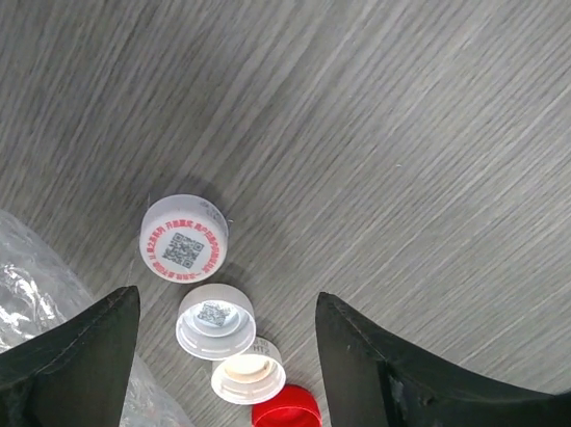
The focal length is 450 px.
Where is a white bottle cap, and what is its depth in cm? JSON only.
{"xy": [183, 238], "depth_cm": 14.9}
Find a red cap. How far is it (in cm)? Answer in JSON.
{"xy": [287, 420], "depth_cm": 21.0}
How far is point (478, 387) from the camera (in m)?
0.07
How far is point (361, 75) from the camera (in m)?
0.13
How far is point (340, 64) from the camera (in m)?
0.13
